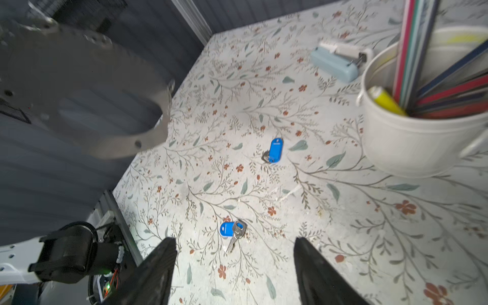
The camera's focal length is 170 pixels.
Knock the white cup into the blue tag at (277, 144): which way does the blue tag at (277, 144) go on camera, left or right?
left

If the camera moved only as far as the pale blue stapler is away, would it still fall short of the white cup?
no

Is the white cup closer to the image's left edge than to its right edge?
no

Of the two sideways gaps around the pale blue stapler, is the gap to the left border the larger one?
yes

Pulled directly away from the camera, would the white cup lead the way ahead of the blue tag at (277, 144)?
no

Pulling the pale blue stapler toward the side edge of the photo it's farthest from: right or left?
left

